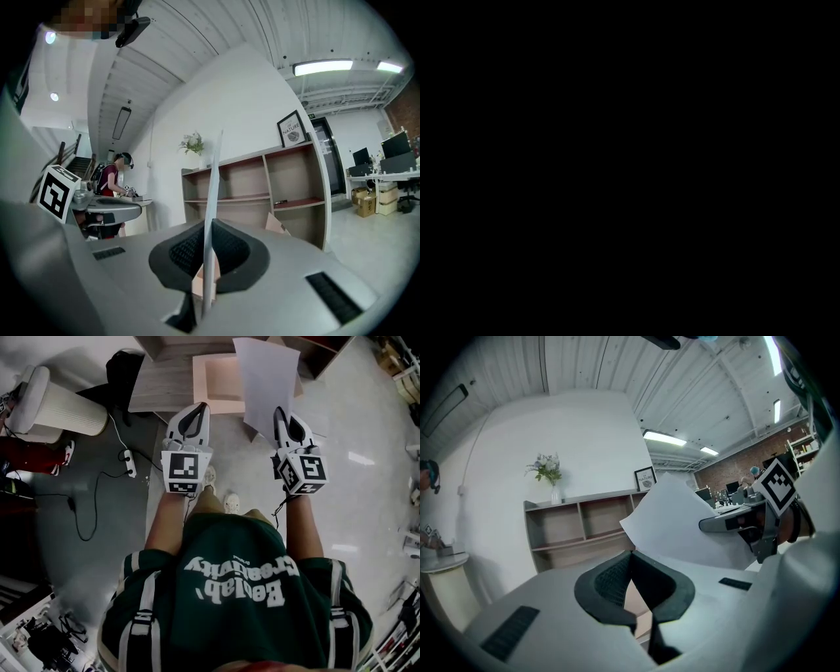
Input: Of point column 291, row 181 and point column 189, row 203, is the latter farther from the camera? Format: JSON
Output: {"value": true}
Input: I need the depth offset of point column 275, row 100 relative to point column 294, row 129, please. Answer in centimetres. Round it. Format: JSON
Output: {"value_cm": 13}
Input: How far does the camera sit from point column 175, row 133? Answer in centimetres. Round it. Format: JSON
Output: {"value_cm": 122}
